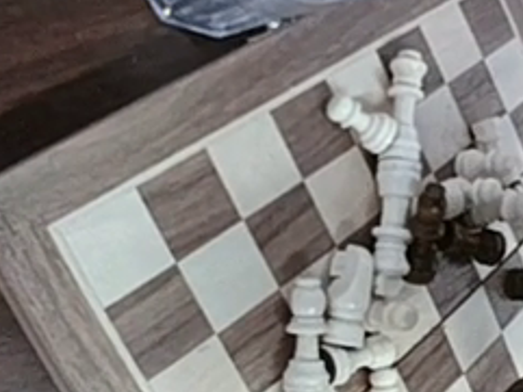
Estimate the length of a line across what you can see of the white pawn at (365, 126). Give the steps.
Real span: about 2.8 cm
Opposite edges: (328, 108), (392, 140)
Span in the image = sqrt((392 - 328)^2 + (140 - 108)^2) = 72 px
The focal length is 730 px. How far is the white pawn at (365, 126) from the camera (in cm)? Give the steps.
Distance from the camera = focal length * real span / span in the image = 730 * 2.8 / 72 = 28.4 cm
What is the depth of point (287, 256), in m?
0.271
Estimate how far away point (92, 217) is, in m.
0.235
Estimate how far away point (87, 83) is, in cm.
26.7
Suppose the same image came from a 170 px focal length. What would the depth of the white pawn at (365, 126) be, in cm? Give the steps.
Distance from the camera = focal length * real span / span in the image = 170 * 2.8 / 72 = 6.6 cm
